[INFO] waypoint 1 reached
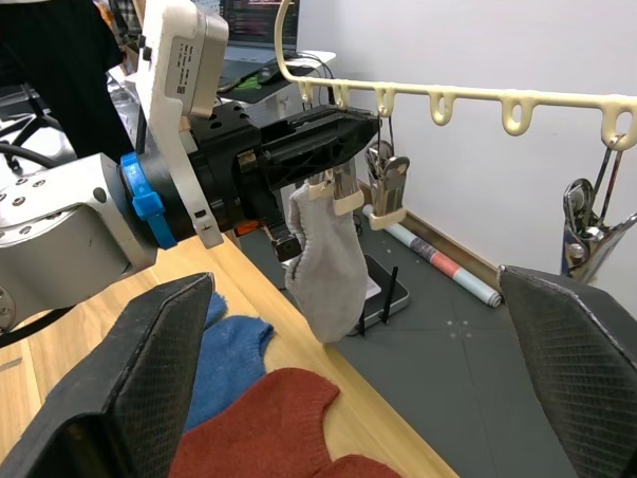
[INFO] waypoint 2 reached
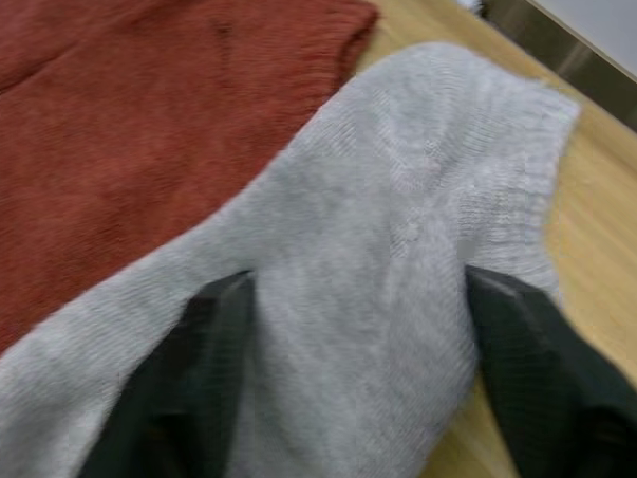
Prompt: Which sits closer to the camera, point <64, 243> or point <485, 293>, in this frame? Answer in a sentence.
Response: Point <485, 293> is closest.

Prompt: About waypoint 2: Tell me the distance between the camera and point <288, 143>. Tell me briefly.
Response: 12.3 cm.

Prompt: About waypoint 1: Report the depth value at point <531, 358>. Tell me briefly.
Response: Close to 9.0 cm.

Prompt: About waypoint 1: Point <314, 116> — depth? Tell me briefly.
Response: Somewhere near 22.0 cm.

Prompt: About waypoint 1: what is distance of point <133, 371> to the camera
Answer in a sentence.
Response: The depth is 6.3 cm.

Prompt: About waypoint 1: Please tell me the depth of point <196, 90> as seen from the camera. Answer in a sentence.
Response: The depth is 16.7 cm.

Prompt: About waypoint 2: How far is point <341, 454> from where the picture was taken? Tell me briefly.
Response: Somewhere near 8.5 cm.

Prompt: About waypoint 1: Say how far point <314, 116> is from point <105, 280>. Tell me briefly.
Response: Around 13.3 cm, point to point.

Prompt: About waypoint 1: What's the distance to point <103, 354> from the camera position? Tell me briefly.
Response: About 6.6 cm from the camera.

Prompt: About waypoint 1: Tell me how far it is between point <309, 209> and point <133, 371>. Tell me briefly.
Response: roughly 20.5 cm

